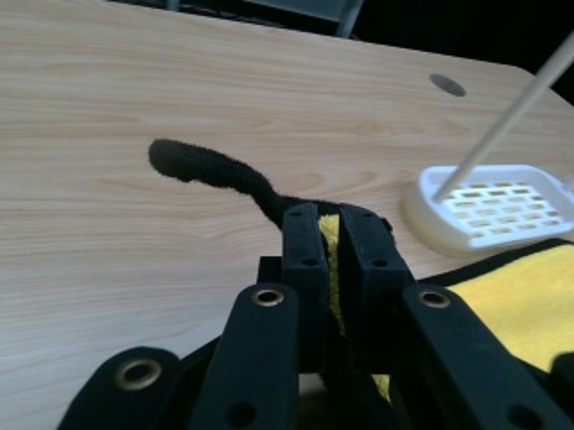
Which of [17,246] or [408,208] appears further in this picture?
[408,208]

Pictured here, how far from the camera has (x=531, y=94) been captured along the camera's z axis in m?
0.195

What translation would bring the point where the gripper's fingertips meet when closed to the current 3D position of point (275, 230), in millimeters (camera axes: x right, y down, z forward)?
(-17, 2, 119)

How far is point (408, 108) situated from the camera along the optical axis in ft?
1.312

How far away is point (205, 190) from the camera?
0.777 feet

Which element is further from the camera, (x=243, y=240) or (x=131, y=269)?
(x=243, y=240)

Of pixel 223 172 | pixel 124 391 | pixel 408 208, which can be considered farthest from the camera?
pixel 408 208

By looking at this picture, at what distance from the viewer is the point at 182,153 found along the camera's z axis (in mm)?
94

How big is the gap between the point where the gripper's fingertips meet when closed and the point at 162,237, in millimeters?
119

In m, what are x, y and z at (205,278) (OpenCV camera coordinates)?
(-0.041, 0.032, 0.197)

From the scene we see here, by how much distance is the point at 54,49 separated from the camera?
0.936 feet

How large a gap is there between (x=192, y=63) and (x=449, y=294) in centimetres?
31.6

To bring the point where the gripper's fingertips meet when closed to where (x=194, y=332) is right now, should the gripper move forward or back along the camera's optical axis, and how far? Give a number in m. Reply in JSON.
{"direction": "forward", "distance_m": 0.064}

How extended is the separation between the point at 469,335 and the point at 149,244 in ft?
0.564

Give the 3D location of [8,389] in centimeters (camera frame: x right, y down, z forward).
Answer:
(-10.3, 6.5, 14.3)

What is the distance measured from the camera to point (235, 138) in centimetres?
27.9

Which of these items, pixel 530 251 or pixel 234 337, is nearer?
pixel 234 337

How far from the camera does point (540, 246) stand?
29.2 cm

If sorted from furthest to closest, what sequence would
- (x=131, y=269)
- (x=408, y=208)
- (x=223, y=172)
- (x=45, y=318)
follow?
1. (x=408, y=208)
2. (x=131, y=269)
3. (x=45, y=318)
4. (x=223, y=172)

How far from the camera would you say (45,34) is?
29.3 cm

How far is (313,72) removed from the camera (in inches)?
15.35

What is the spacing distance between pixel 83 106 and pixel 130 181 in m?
0.074

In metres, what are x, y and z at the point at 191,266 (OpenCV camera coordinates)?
(-0.049, 0.026, 0.199)

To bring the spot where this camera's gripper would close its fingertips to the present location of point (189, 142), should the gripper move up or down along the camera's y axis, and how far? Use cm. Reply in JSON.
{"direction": "up", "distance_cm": 5.6}

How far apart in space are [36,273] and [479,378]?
184mm

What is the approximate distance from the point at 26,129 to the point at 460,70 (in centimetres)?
51.5

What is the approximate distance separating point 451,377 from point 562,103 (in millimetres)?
679
